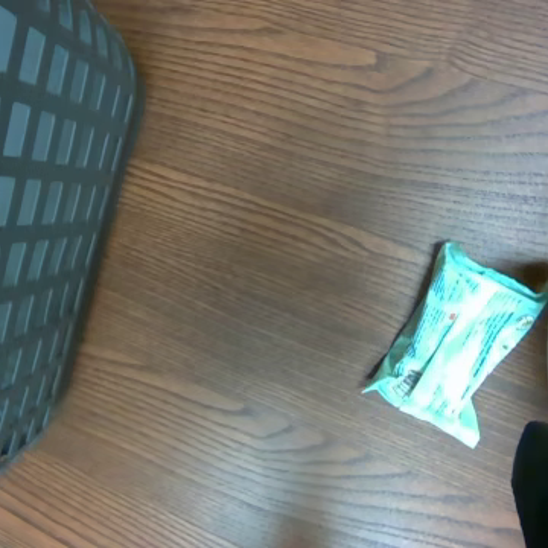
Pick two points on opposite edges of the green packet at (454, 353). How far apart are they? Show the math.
Actual span ≈ 11.5 cm
Edge pixels: (421, 417), (496, 273)
Span in pixels = √((496 - 421)² + (417 - 273)²) = 162 px
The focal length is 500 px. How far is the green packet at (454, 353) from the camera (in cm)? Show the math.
Distance = focal length · actual span / span in pixels = 500 · 11.5 / 162 = 35.5 cm
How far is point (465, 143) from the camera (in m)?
0.34
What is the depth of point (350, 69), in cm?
35.8
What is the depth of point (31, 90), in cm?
24.3
